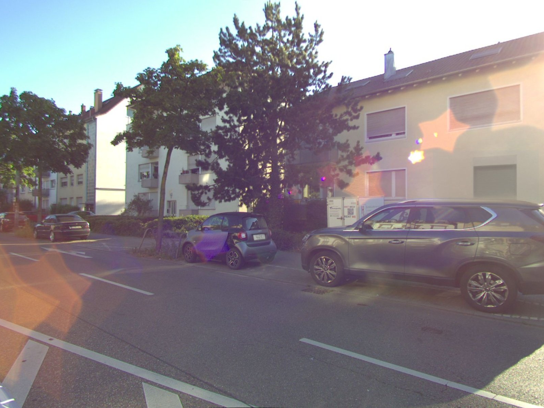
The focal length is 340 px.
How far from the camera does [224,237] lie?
372 inches

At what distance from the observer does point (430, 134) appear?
16996 millimetres

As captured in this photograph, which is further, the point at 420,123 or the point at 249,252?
the point at 420,123

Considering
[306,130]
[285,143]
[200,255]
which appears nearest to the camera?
[200,255]

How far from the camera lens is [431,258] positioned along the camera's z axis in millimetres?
6025

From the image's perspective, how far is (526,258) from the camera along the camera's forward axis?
5.40 metres

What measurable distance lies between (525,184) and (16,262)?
1889cm

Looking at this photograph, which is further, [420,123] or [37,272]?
[420,123]

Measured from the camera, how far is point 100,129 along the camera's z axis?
125 ft

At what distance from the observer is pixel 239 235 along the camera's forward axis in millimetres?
9153

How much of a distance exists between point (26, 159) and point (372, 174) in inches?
825

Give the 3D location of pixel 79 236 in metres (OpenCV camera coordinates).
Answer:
(-9.93, 1.60, 16.83)

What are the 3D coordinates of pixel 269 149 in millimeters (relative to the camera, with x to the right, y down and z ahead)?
(-133, -2351, 15043)

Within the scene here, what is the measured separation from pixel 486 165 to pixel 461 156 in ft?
3.32

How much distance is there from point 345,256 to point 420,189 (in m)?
11.8

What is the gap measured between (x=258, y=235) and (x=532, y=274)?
602cm

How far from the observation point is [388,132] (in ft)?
60.3

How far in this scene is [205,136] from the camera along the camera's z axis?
38.5 ft

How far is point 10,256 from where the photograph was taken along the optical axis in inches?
431

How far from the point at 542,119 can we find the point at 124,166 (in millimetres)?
39003

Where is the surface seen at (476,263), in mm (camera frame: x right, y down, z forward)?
(3360, 951, 5844)

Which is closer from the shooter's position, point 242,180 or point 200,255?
point 200,255

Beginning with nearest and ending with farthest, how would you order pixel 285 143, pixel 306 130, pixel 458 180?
pixel 306 130 → pixel 458 180 → pixel 285 143
